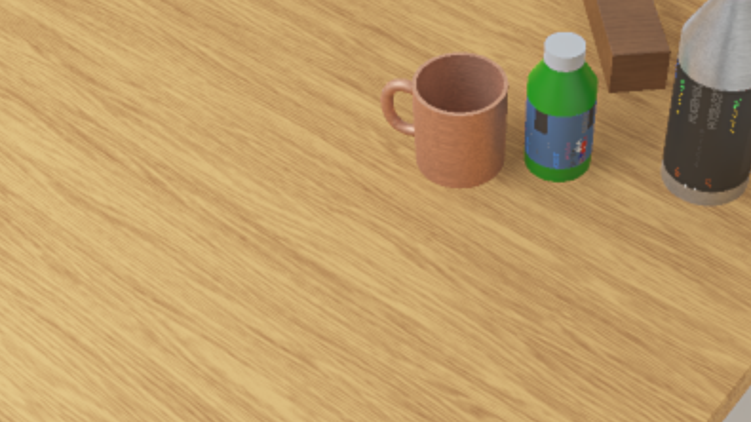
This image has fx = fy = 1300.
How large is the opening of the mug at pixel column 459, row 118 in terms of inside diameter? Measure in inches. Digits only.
2.6
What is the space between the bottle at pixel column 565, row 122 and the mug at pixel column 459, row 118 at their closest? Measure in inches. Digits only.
0.6
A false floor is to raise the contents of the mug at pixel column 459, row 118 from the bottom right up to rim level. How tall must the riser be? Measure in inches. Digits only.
2.8
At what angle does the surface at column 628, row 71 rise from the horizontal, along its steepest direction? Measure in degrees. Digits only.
90
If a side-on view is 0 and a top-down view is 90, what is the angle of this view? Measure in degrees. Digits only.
47
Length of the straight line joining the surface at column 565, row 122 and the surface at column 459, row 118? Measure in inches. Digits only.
3.2
